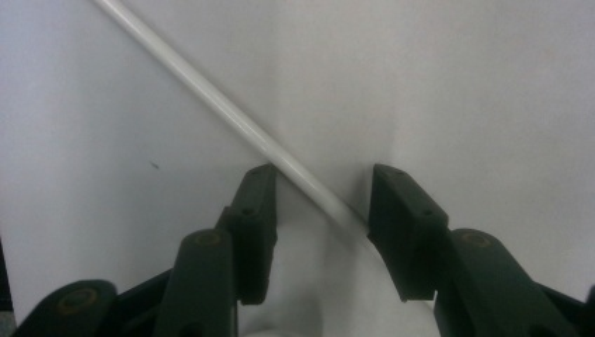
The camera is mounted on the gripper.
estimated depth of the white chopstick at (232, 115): 10 centimetres.
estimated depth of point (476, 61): 10 centimetres.
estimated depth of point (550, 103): 10 centimetres.
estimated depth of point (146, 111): 10 centimetres.
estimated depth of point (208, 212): 11 centimetres.
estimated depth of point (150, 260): 11 centimetres.
